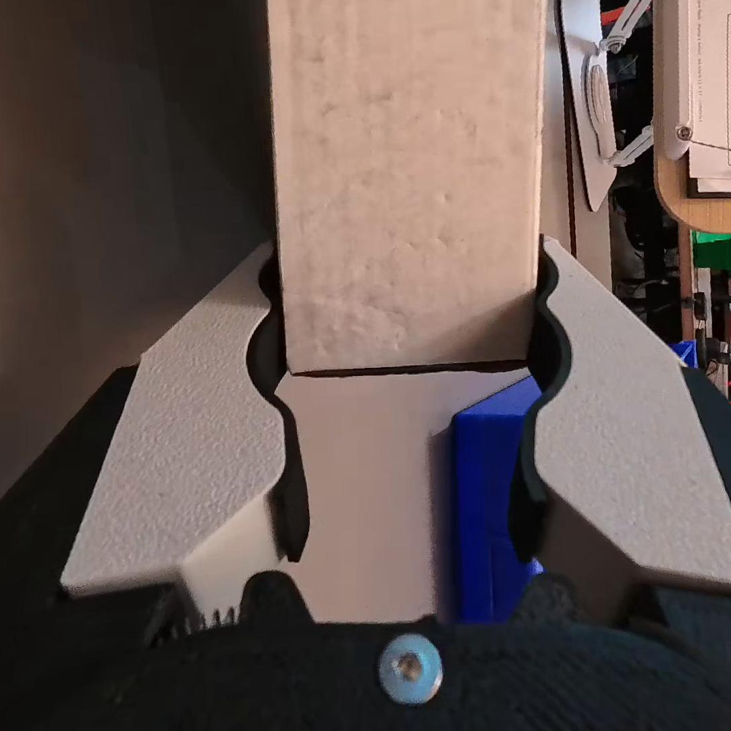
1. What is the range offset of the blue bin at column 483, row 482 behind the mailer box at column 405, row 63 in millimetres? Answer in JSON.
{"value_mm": 206}
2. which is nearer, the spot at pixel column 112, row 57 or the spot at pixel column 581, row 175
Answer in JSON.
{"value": "spot at pixel column 112, row 57"}
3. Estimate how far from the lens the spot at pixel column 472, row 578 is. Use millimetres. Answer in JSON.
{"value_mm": 314}
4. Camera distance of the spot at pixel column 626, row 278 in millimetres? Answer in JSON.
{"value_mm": 2048}
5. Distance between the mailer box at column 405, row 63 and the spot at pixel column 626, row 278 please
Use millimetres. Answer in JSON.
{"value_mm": 2234}
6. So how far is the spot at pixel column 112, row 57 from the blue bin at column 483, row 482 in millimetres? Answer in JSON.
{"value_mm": 249}
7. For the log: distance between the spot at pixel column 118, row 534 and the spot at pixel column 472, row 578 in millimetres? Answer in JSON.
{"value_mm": 275}
